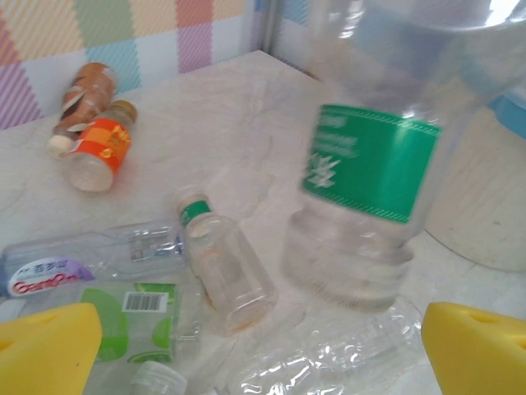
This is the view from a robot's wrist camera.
Q: Imagine wiping the image blank with a sideways stroke beginning at the left border. Does the brown bottle at <82, 90> vanish ahead of the centre point?
A: yes
Q: Taking error as where the robot ended minus where it should be, in image x increasing rightward: if it should be at the purple label at <49, 276> but ended at the green-and-white cap at <195, 209>, is the error positive or negative?
A: positive
Q: Scanning the photo from top to bottom, which of the purple label at <49, 276> or the green-and-white cap at <195, 209> would you reach first?
A: the green-and-white cap
Q: Which edge should a side-to-side scan start from, left or right, if the purple label at <49, 276> is meant to come ahead of the green-and-white cap at <195, 209>?
A: left
